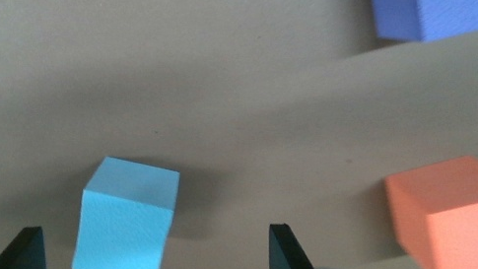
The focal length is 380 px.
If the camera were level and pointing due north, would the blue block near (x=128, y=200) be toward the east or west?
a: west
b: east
a
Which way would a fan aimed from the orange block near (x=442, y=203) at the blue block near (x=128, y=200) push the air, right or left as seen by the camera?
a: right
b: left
b
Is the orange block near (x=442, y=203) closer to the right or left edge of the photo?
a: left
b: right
b
